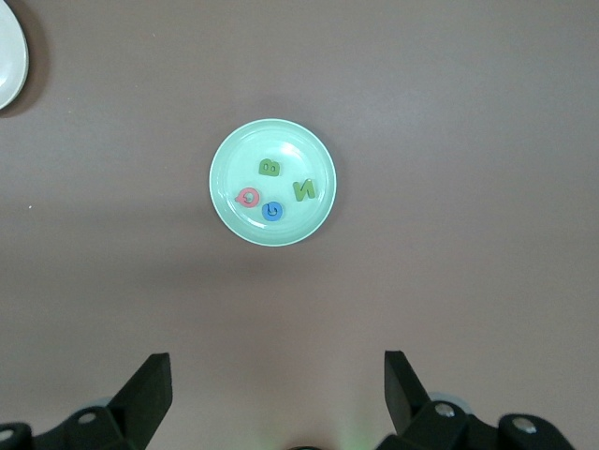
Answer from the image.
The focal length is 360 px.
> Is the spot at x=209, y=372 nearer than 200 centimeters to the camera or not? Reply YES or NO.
YES
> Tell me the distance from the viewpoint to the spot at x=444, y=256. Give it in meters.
0.603 meters
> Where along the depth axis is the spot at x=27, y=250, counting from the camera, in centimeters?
62.9 centimeters
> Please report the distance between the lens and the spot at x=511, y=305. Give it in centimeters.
61.5 centimeters
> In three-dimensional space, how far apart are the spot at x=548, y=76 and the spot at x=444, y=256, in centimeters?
31.4 centimeters
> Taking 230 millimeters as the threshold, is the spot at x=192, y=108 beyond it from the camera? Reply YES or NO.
YES
